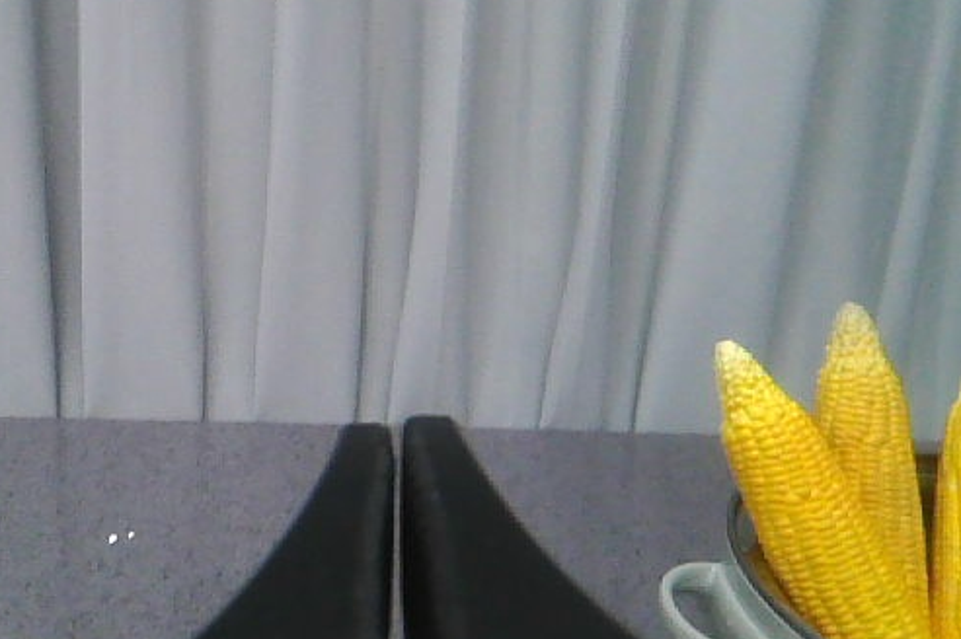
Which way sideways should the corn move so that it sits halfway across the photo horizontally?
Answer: left
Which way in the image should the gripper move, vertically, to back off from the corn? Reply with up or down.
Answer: up
